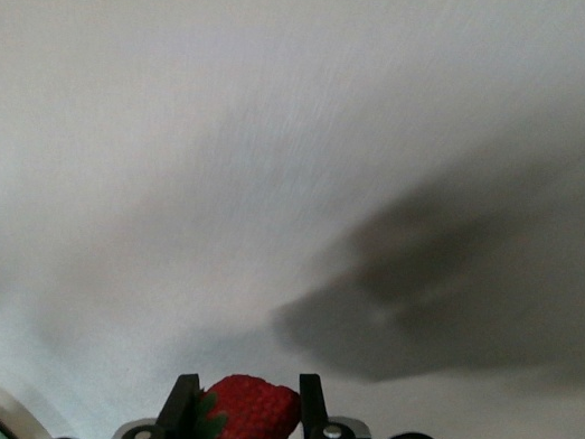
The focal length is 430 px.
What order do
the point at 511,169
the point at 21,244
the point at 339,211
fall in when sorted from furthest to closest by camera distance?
the point at 21,244 → the point at 339,211 → the point at 511,169

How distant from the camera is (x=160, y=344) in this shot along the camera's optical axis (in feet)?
0.71

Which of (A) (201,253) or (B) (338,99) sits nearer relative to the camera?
(B) (338,99)

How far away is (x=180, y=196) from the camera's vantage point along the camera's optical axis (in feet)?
0.57

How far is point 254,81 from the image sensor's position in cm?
14.2

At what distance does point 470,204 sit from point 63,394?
0.973 ft

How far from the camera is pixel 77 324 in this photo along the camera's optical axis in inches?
9.67

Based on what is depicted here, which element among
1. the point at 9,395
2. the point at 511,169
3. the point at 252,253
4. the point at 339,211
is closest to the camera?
the point at 511,169

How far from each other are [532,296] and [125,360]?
206mm

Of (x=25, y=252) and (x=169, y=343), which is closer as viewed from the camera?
(x=169, y=343)

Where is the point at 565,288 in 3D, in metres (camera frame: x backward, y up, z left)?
(-0.123, -0.020, -0.077)

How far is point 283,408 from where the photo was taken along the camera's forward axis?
0.14 metres

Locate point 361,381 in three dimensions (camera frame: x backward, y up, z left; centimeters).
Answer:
(-16.8, -6.4, -2.7)

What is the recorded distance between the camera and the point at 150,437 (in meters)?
0.11

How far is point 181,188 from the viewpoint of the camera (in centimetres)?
17.2

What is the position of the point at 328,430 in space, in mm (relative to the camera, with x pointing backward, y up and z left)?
(-115, -57, -10)

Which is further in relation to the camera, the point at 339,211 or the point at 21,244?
the point at 21,244

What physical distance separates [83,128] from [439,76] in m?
0.14

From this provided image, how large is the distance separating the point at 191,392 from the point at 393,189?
9.4 cm

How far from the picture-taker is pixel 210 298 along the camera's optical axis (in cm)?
18.8

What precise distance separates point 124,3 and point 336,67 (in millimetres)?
81

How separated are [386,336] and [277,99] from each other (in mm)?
91

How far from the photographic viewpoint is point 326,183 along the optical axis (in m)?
0.14
